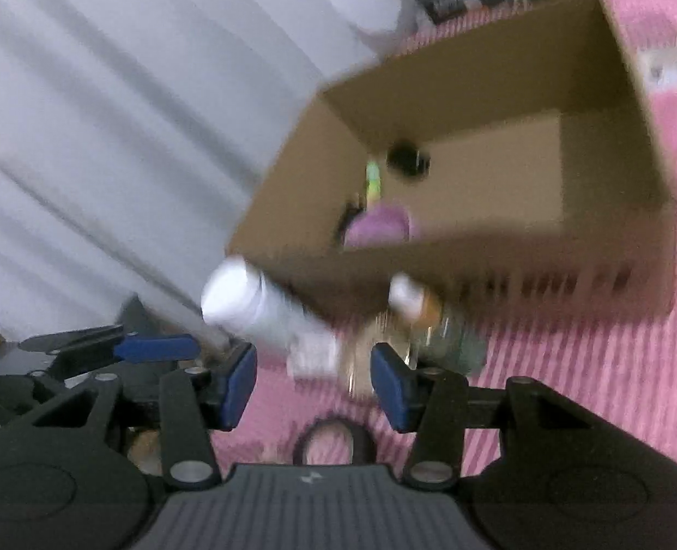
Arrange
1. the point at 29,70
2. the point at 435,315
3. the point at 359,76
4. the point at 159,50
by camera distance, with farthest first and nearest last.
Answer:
the point at 159,50 > the point at 29,70 > the point at 359,76 > the point at 435,315

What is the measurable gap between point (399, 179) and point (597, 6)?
0.882ft

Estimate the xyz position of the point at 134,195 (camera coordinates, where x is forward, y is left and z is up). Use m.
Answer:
(1.072, 0.595, 0.229)

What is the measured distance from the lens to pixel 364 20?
137.1 cm

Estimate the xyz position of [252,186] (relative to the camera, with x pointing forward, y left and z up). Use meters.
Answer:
(1.367, 0.297, 0.306)

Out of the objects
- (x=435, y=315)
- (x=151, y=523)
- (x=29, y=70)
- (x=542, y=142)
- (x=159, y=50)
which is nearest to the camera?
(x=151, y=523)

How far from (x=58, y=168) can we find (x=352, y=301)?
3.364 feet

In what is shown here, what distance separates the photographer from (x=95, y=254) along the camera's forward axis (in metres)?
0.998

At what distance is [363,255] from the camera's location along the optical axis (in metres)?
0.234

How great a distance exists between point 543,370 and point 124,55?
131.6 cm

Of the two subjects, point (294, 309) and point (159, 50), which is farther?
point (159, 50)

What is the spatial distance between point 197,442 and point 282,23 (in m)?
1.659

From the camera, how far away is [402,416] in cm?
9.5

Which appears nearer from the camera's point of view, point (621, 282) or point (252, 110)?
point (621, 282)

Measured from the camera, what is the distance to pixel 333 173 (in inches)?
16.34

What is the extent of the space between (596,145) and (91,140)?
1178 mm

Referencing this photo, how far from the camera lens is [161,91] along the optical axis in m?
1.098

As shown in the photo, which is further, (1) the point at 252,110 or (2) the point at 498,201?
(1) the point at 252,110

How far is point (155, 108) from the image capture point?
1090 millimetres

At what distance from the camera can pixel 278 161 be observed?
36.6 centimetres

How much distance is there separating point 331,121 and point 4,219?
0.959 metres

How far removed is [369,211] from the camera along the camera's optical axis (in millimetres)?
396

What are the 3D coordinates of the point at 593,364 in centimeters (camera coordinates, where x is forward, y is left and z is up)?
(20.6, -15.3, -5.4)
